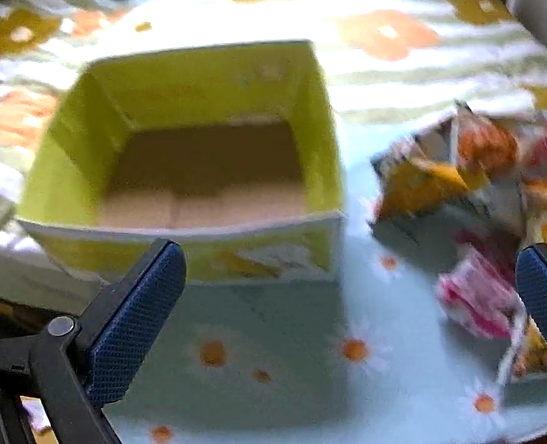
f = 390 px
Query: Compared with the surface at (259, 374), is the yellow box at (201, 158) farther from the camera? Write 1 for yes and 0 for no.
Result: 1
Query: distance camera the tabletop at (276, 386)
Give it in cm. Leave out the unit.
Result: 30.5
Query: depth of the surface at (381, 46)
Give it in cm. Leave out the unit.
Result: 84.7
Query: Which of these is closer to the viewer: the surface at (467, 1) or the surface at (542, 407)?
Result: surface at (542, 407)
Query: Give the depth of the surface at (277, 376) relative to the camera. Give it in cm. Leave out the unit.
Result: 31.0
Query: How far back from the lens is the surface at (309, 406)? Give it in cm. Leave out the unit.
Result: 29.2
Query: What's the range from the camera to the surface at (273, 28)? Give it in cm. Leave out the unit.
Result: 92.0
